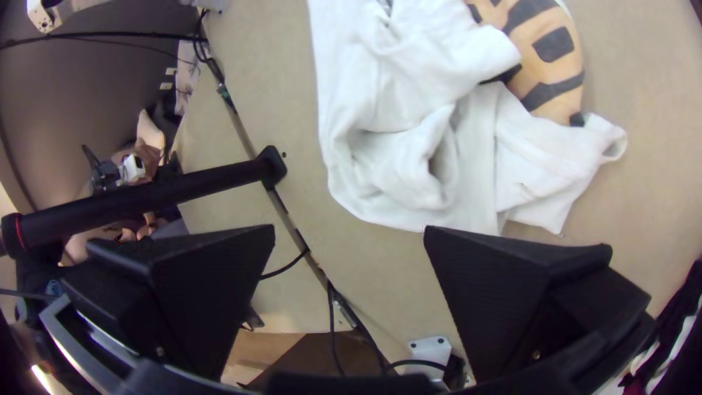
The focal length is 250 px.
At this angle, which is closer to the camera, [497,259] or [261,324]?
[497,259]

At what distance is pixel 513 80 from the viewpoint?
0.558 ft

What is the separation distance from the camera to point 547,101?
158mm

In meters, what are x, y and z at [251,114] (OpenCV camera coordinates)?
(-0.140, -0.075, 0.328)

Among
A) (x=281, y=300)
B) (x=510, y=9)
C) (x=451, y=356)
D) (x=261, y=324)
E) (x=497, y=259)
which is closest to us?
(x=497, y=259)

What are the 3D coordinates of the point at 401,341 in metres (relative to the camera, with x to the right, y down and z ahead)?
(0.066, 0.229, 0.269)

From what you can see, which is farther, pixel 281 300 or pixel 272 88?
pixel 281 300

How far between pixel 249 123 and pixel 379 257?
9.80 inches

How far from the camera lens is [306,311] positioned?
35.1cm

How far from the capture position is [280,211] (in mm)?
332

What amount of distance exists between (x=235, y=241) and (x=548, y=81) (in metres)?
0.239

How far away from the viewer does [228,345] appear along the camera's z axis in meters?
0.062

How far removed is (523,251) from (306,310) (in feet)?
1.250

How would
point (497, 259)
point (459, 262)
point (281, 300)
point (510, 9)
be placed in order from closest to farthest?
point (497, 259) → point (459, 262) → point (510, 9) → point (281, 300)

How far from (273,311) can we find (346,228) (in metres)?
0.278

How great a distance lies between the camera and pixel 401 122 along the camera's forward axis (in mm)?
187

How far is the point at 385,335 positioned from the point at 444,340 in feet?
0.271

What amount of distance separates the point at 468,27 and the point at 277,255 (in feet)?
1.215

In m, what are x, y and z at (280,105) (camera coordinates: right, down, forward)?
(-0.089, -0.077, 0.298)

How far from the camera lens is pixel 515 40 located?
0.160 meters

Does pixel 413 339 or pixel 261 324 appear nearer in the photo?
pixel 413 339

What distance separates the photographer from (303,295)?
1.132 ft

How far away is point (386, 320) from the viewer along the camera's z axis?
10.83 inches
